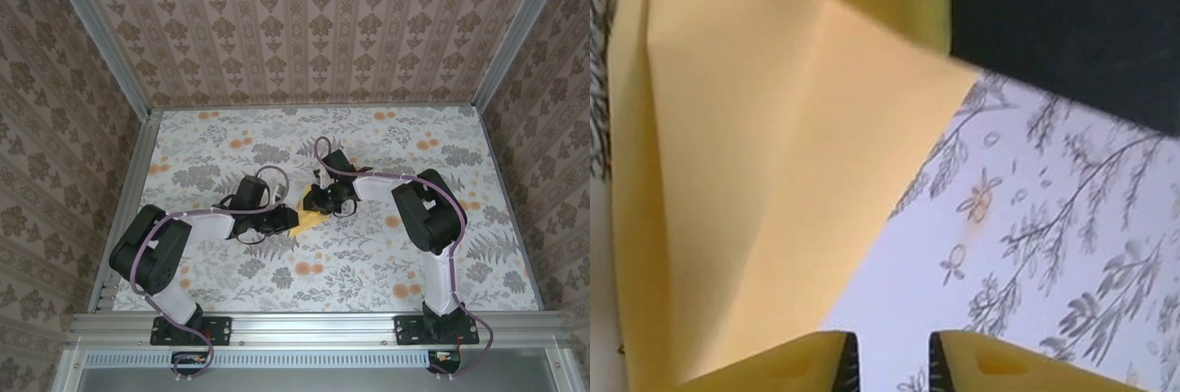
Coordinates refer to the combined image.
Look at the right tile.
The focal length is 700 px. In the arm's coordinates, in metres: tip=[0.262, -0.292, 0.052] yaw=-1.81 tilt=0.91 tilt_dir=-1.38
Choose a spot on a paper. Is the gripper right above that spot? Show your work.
Paper: at (753, 125)
Where the gripper would land: (725, 293)
Error right in the picture ~ 0.007 m
Error up in the picture ~ 0.029 m
Picture right, in the arm's axes = (cos(yaw), sin(yaw)) = (cos(-1.81), sin(-1.81)) = (-0.237, -0.972)
Picture up, in the arm's axes = (-sin(yaw), cos(yaw)) = (0.972, -0.237)
Move = error right * picture right + error up * picture up = 0.007 * (-0.237, -0.972) + 0.029 * (0.972, -0.237) = (0.027, -0.014) m
New position = tip + move = (0.262, -0.292) + (0.027, -0.014) = (0.289, -0.306) m
Distance to move = sqrt(0.027**2 + (-0.014)**2) = 0.030 m
Lined up (within 0.02 m)? 0.030 >= 0.02, so no
